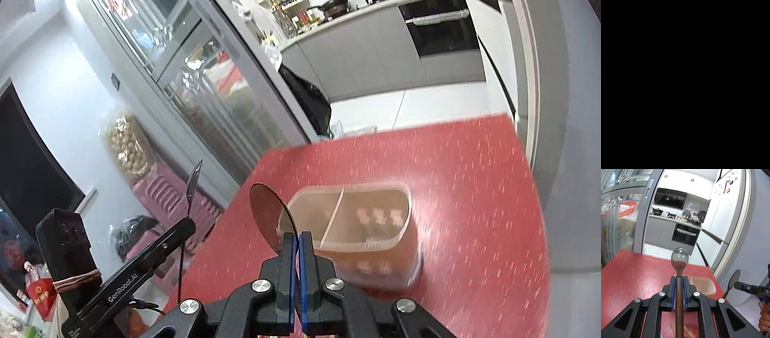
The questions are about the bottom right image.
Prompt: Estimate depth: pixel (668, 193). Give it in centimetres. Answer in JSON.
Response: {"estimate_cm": 166.1}

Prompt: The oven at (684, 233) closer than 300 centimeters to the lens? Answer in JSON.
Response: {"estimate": true}

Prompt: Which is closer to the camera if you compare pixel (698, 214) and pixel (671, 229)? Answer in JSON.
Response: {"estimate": "pixel (671, 229)"}

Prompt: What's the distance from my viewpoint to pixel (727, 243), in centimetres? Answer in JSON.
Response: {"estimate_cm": 62.6}

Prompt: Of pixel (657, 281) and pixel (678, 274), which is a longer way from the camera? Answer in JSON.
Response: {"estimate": "pixel (657, 281)"}

